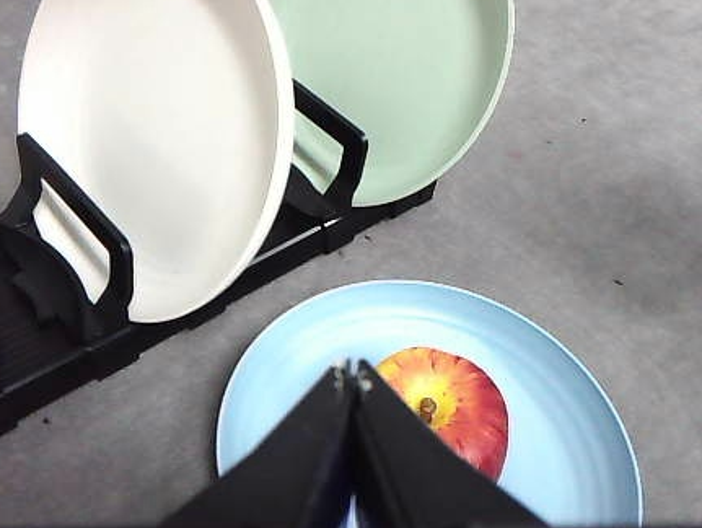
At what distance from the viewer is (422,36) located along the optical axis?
458 mm

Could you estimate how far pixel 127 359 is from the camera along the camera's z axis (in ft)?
1.271

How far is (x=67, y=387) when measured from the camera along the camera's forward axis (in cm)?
37.1

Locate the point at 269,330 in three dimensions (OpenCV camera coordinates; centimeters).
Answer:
(-4.3, 3.5, 38.9)

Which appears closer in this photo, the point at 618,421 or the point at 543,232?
the point at 618,421

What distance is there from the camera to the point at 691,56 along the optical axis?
2.351 feet

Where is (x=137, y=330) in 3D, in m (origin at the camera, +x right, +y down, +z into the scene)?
(-0.109, 0.034, 0.381)

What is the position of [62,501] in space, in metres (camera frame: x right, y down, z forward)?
(-0.129, 0.106, 0.337)

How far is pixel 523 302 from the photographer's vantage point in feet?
1.508

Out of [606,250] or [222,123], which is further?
[606,250]

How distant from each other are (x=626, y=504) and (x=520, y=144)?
0.304 meters

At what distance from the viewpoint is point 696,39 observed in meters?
0.741

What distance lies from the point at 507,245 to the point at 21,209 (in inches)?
11.77

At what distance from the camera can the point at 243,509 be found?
0.083 metres

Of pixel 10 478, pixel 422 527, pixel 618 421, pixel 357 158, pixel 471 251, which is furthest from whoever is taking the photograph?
pixel 471 251

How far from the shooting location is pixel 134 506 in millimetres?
340

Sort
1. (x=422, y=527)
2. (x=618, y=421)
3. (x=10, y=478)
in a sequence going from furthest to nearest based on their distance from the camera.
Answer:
(x=618, y=421), (x=10, y=478), (x=422, y=527)

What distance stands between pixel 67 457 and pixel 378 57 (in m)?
0.295

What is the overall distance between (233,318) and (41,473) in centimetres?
12.5

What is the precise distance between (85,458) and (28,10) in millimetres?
429

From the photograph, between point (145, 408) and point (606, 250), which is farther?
point (606, 250)

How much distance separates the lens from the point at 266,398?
0.376 metres

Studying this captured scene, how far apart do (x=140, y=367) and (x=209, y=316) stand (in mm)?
47
